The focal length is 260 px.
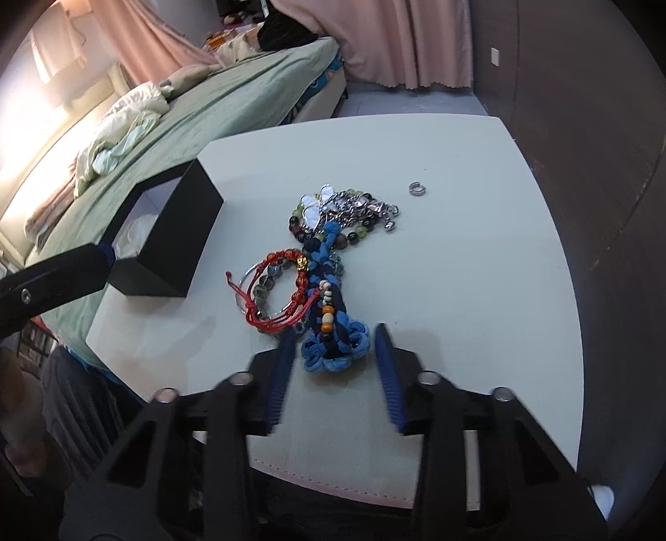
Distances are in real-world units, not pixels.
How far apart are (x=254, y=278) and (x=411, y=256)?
0.108 metres

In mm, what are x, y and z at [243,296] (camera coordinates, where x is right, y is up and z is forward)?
(-58, -19, 157)

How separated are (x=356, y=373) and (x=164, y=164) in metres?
0.500

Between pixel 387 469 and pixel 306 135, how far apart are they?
33.2 cm

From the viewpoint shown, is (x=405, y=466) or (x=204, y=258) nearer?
(x=405, y=466)

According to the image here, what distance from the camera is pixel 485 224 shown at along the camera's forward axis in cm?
15.8

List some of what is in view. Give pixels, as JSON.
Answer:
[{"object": "blue braided bracelet", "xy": [329, 316]}]

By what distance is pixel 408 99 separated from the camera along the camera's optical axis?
1.268 m

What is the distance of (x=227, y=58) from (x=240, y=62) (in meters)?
0.376

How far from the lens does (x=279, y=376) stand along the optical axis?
0.082m

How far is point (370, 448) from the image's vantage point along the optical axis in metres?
0.102

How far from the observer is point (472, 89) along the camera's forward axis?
3.903ft

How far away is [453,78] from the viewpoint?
3.676ft

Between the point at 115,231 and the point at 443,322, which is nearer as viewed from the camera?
the point at 443,322

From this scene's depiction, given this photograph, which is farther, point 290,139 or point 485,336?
point 290,139

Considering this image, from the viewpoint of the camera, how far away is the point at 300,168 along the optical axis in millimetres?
247

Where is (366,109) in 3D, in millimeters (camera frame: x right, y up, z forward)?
(190, 911, 1273)

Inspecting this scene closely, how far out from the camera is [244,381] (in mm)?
74
